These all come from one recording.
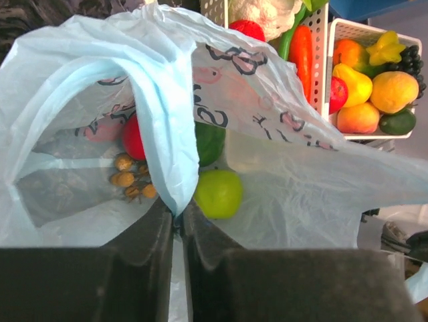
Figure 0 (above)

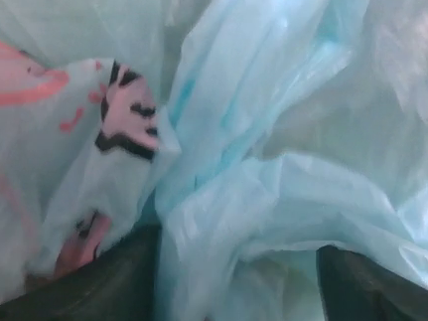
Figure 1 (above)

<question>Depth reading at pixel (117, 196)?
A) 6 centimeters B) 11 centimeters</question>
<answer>B</answer>
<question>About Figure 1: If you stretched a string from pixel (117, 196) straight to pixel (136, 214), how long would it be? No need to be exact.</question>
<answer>1 centimeter</answer>
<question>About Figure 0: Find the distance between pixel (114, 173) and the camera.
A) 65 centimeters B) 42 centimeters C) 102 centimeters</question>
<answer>B</answer>
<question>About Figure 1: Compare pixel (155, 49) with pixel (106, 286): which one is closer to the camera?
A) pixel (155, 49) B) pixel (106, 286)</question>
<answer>B</answer>
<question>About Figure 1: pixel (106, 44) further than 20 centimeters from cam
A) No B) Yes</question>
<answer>A</answer>
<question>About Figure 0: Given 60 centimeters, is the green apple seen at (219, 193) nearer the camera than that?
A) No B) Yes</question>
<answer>B</answer>
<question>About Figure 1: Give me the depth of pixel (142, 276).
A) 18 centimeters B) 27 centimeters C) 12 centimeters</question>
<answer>C</answer>
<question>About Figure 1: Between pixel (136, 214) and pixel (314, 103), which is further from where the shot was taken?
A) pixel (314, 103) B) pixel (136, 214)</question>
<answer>A</answer>
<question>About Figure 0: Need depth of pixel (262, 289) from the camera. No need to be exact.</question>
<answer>3 centimeters</answer>
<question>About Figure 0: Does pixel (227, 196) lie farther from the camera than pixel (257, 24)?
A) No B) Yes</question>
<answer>A</answer>
